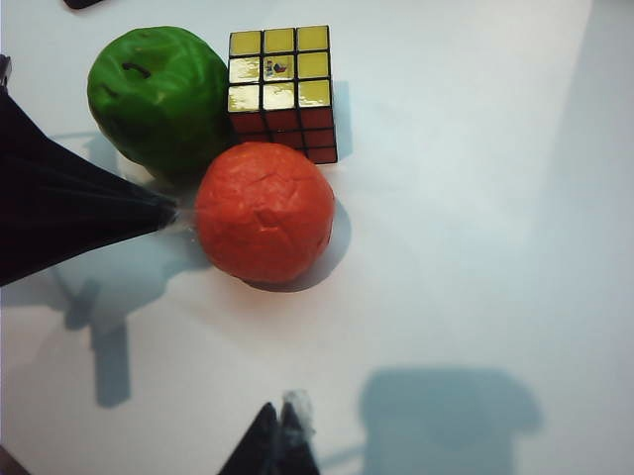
Operator: Depth estimate for the surface at (131, 54), please. Give it in mm. No need to be exact.
Robot: Approx. 245 mm.
Operator: What distance is there between the surface at (456, 281) and the surface at (186, 374), in mm? No need to be exact.
Robot: Approx. 159 mm.
Operator: How far off is the surface at (584, 432) from whoever took this picture, in mm? No need to be exact.
Robot: Approx. 225 mm.
Operator: Is the gap between the camera and the surface at (308, 341) smaller than 200 mm? Answer yes or no.
Robot: No.
